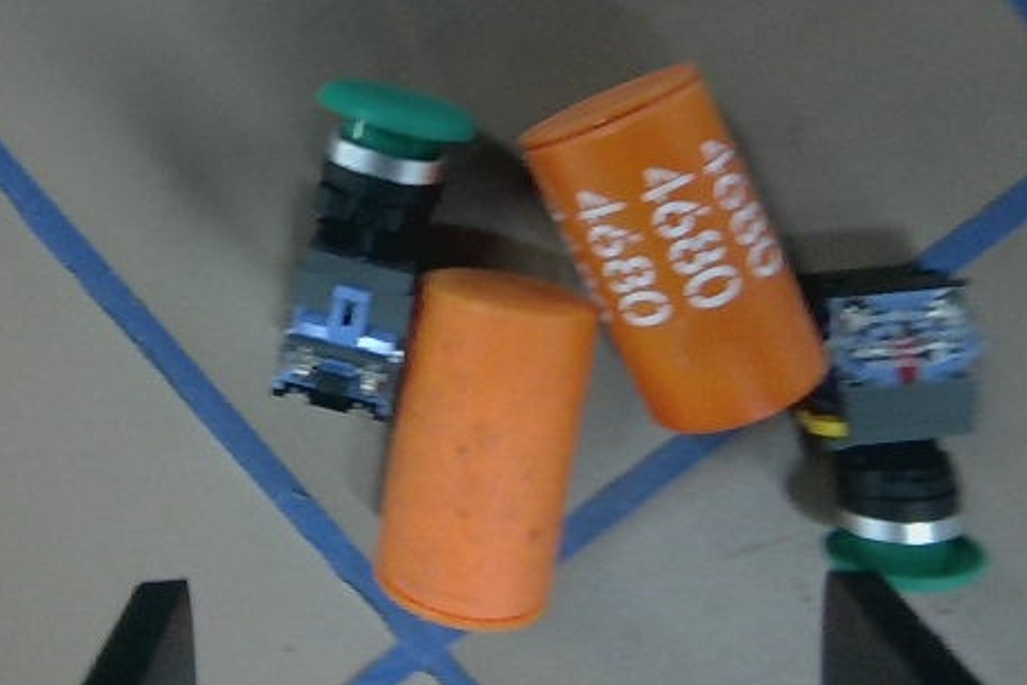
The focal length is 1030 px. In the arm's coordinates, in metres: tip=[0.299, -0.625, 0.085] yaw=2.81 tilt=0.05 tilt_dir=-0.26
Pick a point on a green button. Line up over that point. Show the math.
Green button: at (401, 123)
Where the gripper would land: (493, 444)
Offset right in the picture ≈ -0.020 m
Offset up in the picture ≈ 0.073 m
Picture right, in the arm's axes = (cos(yaw), sin(yaw)) = (cos(2.81), sin(2.81)) = (-0.946, 0.326)
Picture up, in the arm's axes = (-sin(yaw), cos(yaw)) = (-0.326, -0.946)
Move = offset right × picture right + offset up × picture up = -0.020 × (-0.946, 0.326) + 0.073 × (-0.326, -0.946) = (-0.005, -0.076) m
New position = tip + move = (0.299, -0.625) + (-0.005, -0.076) = (0.294, -0.701) m
Length of the move = √((-0.005)² + (-0.076)²) = 0.076 m
Lined up before the move (within 0.02 m)? 0.076 ≥ 0.02, so no
